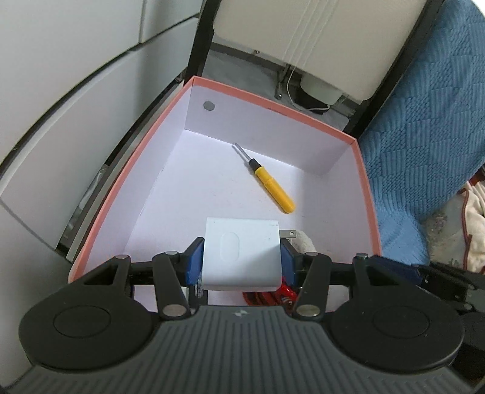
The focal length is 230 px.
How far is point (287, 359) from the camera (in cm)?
4.3
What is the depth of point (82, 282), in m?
0.065
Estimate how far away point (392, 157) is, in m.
0.399
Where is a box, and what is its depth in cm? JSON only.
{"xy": [185, 174], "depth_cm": 36.6}
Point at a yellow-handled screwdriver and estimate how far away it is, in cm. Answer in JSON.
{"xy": [280, 196], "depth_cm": 38.2}
